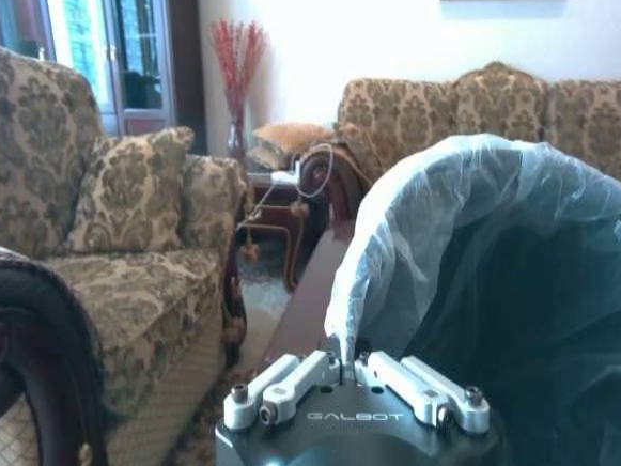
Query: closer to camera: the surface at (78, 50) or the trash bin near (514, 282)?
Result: the trash bin near (514, 282)
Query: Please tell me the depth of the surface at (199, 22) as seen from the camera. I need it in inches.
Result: 104.6 in from the camera.
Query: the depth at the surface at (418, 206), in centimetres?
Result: Roughly 21.7 cm.
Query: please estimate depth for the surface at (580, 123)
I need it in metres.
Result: Around 1.944 m.
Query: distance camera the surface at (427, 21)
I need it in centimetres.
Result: 232.3 cm or so.
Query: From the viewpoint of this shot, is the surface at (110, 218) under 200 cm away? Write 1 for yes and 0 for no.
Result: 1
